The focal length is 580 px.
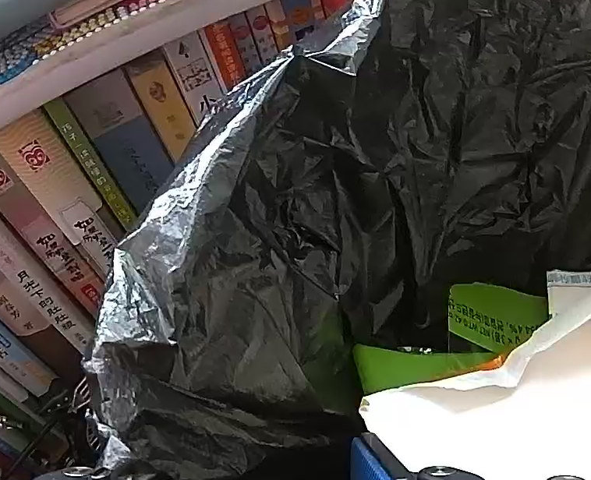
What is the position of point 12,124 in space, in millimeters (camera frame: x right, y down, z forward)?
(-113, -49, 218)

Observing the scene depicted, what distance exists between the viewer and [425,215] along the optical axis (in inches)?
8.44

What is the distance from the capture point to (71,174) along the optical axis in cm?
24.8

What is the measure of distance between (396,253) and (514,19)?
3.76 inches

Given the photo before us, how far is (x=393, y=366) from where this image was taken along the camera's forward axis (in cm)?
21.3

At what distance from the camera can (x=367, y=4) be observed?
0.15 metres

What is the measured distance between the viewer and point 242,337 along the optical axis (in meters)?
0.14

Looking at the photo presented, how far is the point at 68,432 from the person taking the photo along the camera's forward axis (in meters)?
0.31

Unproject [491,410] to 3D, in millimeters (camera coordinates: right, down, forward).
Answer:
(69, 58, 194)

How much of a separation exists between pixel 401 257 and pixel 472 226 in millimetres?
39

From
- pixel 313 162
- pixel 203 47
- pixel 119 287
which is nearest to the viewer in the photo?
pixel 119 287

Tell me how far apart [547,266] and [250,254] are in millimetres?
170

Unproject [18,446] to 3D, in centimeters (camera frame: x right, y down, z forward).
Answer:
(-16.0, 11.8, 30.2)

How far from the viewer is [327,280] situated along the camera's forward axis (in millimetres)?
177

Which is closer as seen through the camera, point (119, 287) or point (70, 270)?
point (119, 287)

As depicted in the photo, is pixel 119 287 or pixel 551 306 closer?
pixel 119 287

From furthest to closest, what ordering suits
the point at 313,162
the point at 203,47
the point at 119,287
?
the point at 203,47, the point at 313,162, the point at 119,287

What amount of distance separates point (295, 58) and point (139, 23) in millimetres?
90

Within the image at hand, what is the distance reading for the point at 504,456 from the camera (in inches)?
7.02

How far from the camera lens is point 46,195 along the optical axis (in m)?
0.25

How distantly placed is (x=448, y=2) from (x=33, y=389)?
288 mm

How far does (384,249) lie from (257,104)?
94mm
